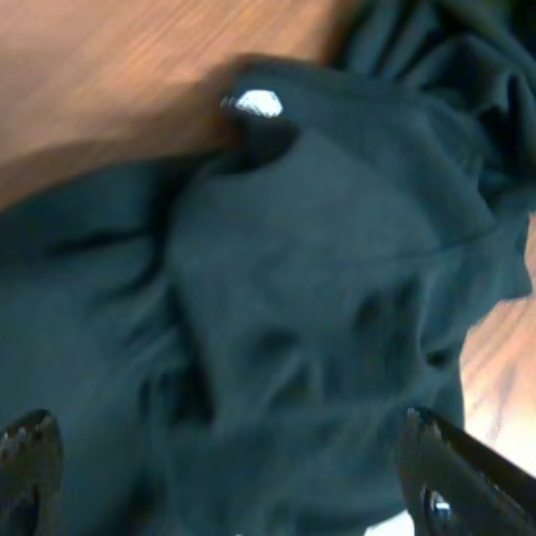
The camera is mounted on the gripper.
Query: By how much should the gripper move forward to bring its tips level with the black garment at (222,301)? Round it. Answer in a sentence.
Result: It's 0.13 m.
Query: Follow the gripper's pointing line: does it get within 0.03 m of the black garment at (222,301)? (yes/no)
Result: No
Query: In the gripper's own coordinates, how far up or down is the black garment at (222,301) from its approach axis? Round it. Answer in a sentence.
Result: You'd move 0.05 m down.
